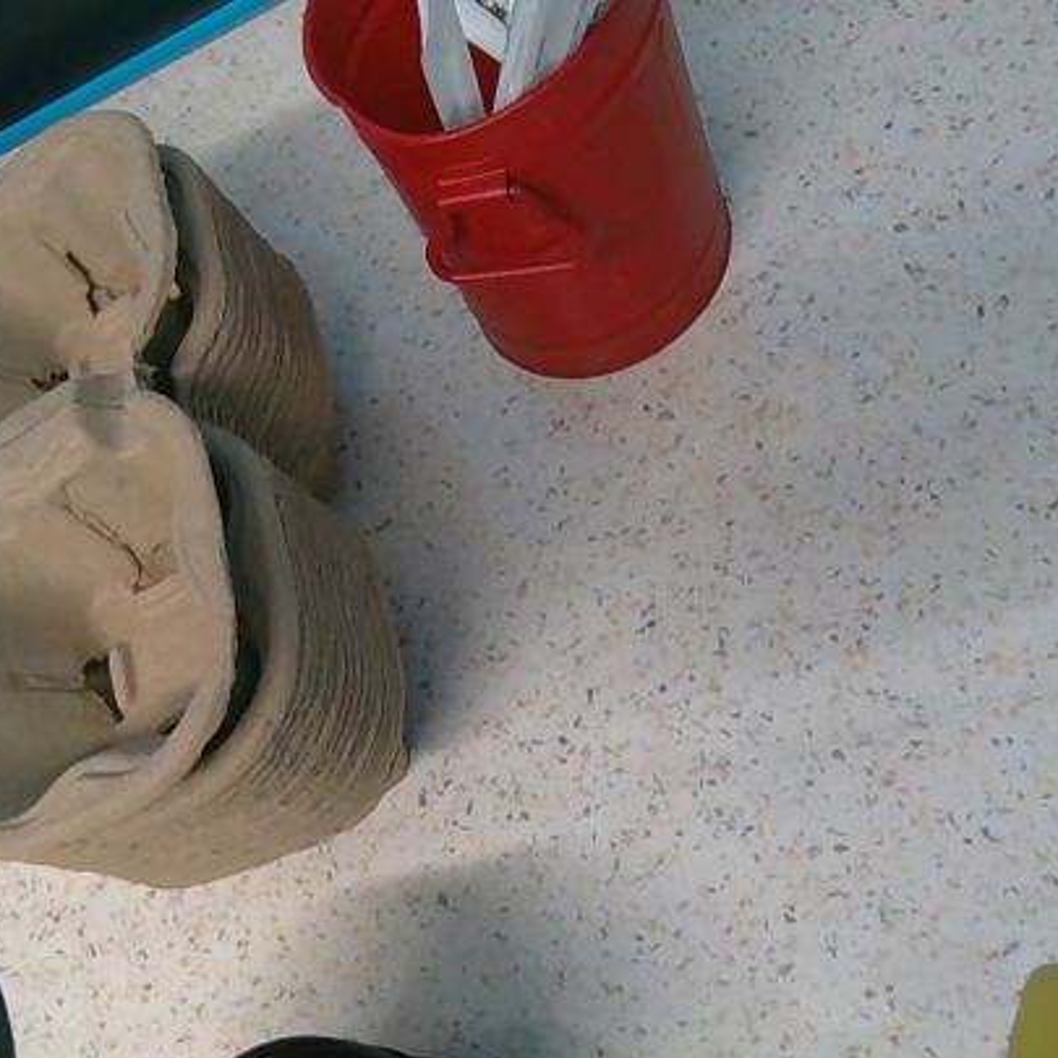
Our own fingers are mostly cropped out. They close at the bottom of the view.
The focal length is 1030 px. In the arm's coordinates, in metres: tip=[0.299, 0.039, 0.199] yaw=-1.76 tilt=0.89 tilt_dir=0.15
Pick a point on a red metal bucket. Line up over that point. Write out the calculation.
Red metal bucket: at (573, 210)
Going straight down, the gripper lands at: (784, 1022)
Error right in the picture ≈ -0.023 m
Error up in the picture ≈ 0.198 m
Picture right, in the arm's axes = (cos(yaw), sin(yaw)) = (cos(-1.76), sin(-1.76)) = (-0.188, -0.982)
Picture up, in the arm's axes = (-sin(yaw), cos(yaw)) = (0.982, -0.188)
Move = error right * picture right + error up * picture up = -0.023 * (-0.188, -0.982) + 0.198 * (0.982, -0.188) = (0.199, -0.015) m
Goal = tip + move = (0.299, 0.039) + (0.199, -0.015) = (0.498, 0.024) m
Length of the move = sqrt(0.199^2 + (-0.015)^2) = 0.200 m
Already lined up (within 0.02 m)? 0.200 >= 0.02, so no
